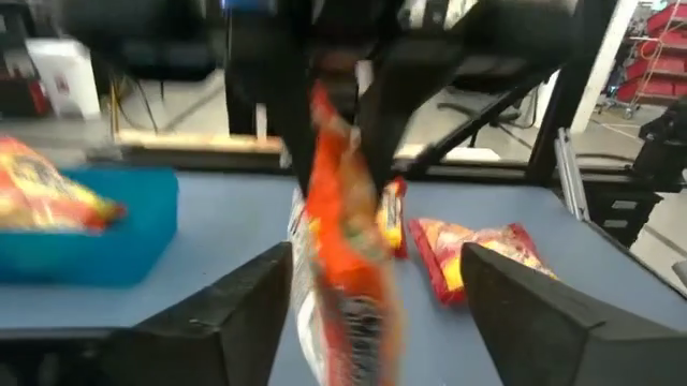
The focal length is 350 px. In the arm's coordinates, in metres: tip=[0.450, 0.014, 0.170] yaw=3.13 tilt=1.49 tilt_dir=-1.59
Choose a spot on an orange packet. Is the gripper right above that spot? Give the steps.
Orange packet: pixel (359, 307)
Spot straight below the gripper: (378, 256)
Error right in the image ≈ -0.006 m
Error up in the image ≈ -0.014 m
Image right, in the arm's axes = (cos(yaw), sin(yaw)) = (cos(3.13), sin(3.13)) = (-1.000, 0.012)
Image up, in the arm's axes = (-sin(yaw), cos(yaw)) = (-0.012, -1.000)
Move = error right × image right + error up × image up = -0.006 × (-1.000, 0.012) + (-0.014) × (-0.012, -1.000) = (0.006, 0.014) m
Goal = tip + move = (0.450, 0.014) + (0.006, 0.014) = (0.456, 0.028) m
Distance to move = √(0.006² + 0.014²) = 0.015 m
Lined up (within 0.02 m)? 0.015 < 0.02, so yes
